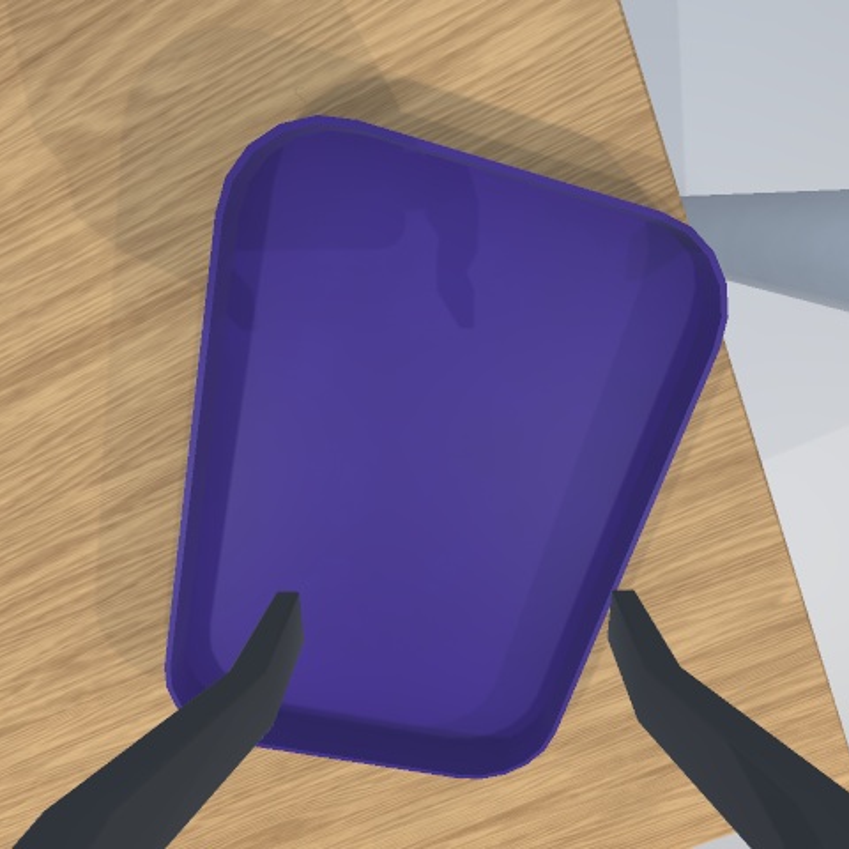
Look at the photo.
Operator: Please estimate the fingertips' distance from the tray at (427, 437). Give it in centimetres.
Robot: About 12.0cm
Operator: Which way should the end effector shift to line up with pixel (418, 729), left or right?
Robot: Left
Operator: In image terms, is pixel (230, 23) left of the end effector?
Robot: Yep
Operator: need the TCP aimed at pixel (230, 23), camera frame up or down?
Robot: Up
Operator: Which vertical way does the arm shift, in its camera's picture, to aim straight at pixel (418, 729)?
Robot: Down
